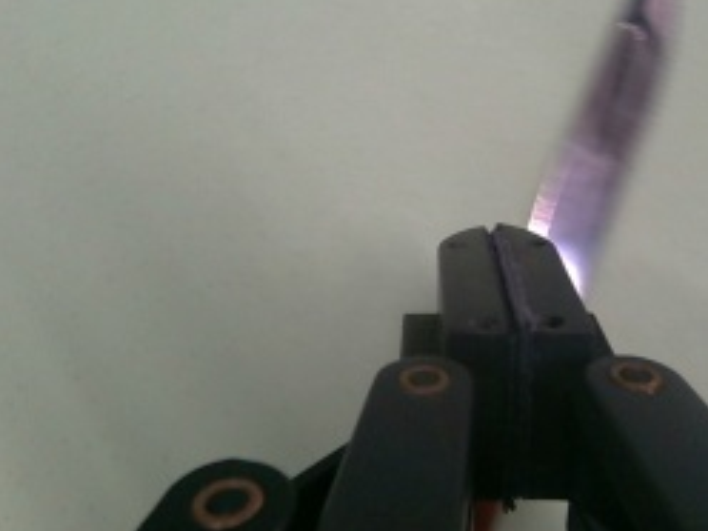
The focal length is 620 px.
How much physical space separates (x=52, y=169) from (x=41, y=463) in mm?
71

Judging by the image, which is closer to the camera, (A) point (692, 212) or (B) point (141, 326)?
(A) point (692, 212)

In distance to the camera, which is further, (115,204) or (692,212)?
(115,204)

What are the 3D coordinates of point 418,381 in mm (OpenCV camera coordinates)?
(8, 13, 72)

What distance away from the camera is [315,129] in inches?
6.04

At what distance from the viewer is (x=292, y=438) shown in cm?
13.9

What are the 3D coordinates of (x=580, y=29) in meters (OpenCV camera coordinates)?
(0.056, -0.058, 0.144)

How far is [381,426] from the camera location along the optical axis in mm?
63

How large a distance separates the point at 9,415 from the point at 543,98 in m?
0.144

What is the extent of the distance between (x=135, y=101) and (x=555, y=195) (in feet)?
0.358

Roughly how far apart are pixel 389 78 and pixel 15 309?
0.106 meters

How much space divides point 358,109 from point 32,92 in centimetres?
8.9

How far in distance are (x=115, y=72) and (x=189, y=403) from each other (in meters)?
0.089

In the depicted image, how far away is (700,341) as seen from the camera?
12.4 cm

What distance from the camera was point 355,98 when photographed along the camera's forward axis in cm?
15.3

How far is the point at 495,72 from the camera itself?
0.147m

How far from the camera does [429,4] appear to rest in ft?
0.507

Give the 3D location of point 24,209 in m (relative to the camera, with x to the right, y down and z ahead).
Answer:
(-0.082, -0.014, 0.166)

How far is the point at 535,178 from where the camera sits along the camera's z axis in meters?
0.139

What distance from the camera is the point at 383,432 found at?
6.2cm
